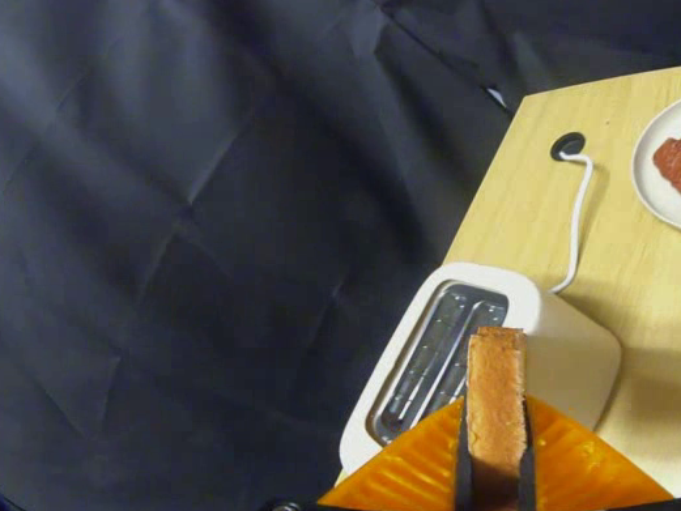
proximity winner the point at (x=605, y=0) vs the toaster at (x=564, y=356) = the toaster at (x=564, y=356)
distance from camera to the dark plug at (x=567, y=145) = 52cm
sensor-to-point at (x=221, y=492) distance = 84cm
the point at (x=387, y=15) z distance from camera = 81cm
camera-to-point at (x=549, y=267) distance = 44cm
